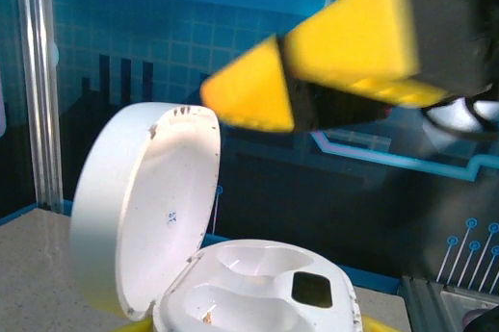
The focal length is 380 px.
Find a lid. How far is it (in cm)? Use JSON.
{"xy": [147, 183], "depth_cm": 8.0}
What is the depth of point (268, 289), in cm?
7.5
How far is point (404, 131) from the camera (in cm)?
59.9
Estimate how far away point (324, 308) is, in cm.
7.0
